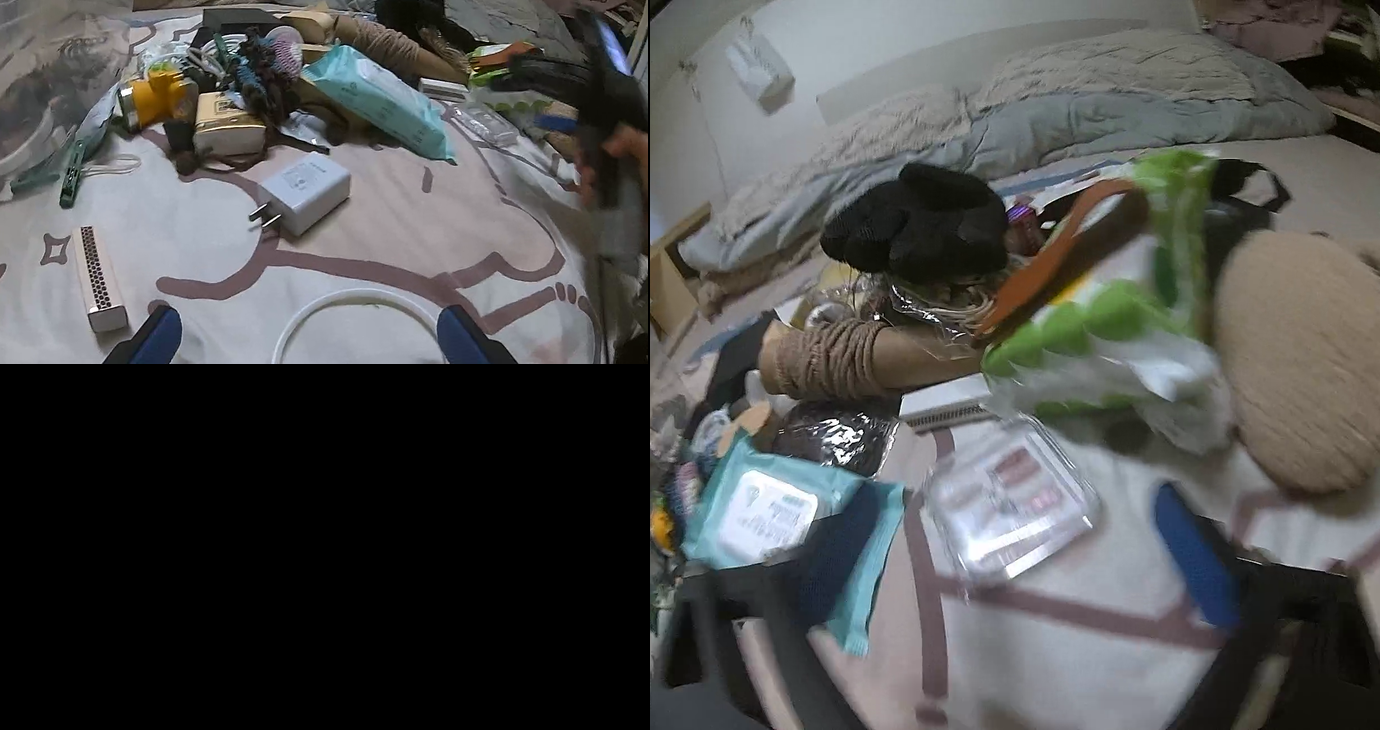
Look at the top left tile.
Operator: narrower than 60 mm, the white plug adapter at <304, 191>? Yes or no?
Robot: yes
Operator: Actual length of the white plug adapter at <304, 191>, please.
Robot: 57 mm, roughly.
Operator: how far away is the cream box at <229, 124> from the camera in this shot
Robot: Depth: 209 mm.
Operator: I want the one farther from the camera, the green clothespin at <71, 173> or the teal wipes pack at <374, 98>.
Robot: The more distant is the teal wipes pack.
